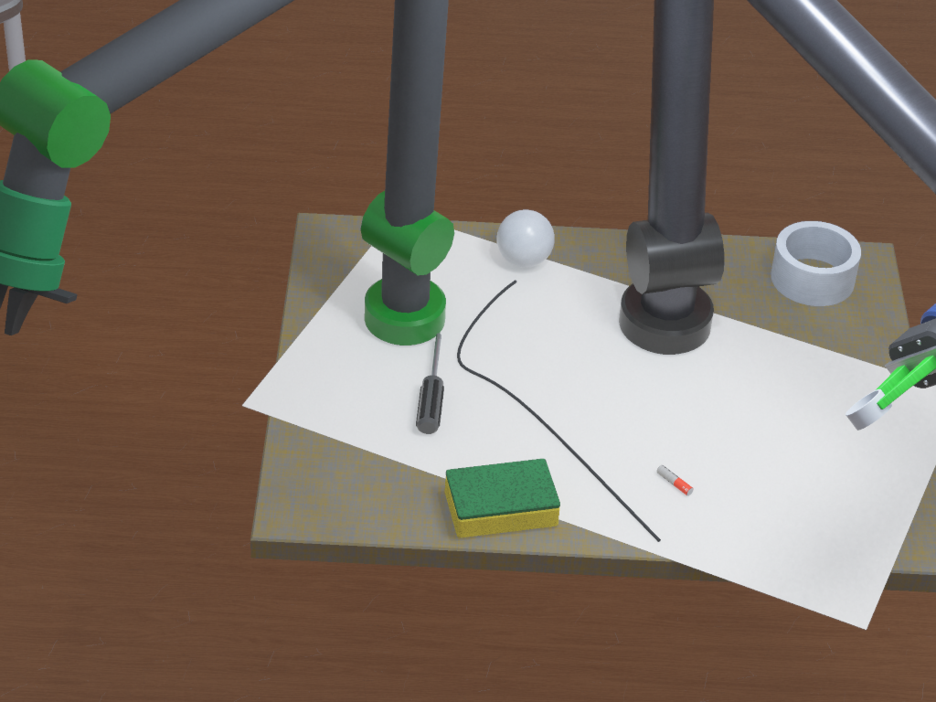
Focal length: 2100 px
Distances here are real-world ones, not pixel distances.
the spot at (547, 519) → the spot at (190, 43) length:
0.61 meters.
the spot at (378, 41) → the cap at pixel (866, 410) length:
2.45 meters.
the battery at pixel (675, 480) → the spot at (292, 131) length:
1.88 meters.
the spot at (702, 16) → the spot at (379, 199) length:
0.40 meters.
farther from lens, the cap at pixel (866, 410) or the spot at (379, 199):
The spot at (379, 199).
